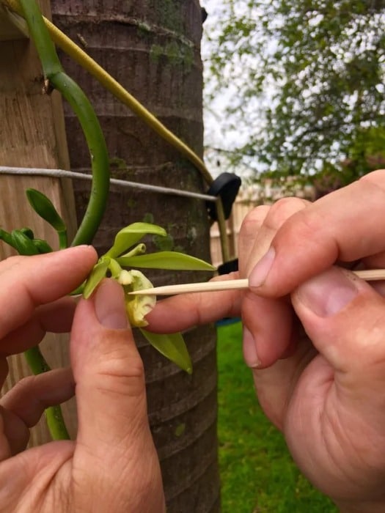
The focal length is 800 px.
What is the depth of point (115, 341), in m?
0.44
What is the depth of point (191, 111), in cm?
65.2
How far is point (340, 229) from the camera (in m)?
0.47
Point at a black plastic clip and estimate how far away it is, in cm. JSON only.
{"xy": [225, 193], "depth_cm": 68.6}
